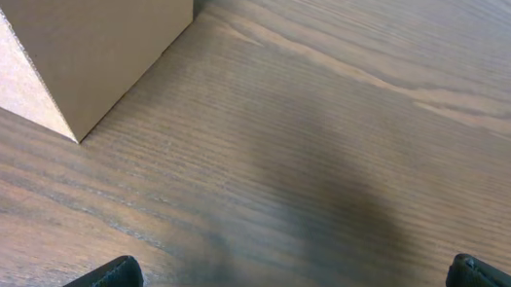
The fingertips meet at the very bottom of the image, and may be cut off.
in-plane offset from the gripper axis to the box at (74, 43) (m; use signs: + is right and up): -0.11, 0.06
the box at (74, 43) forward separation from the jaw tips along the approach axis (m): 0.09
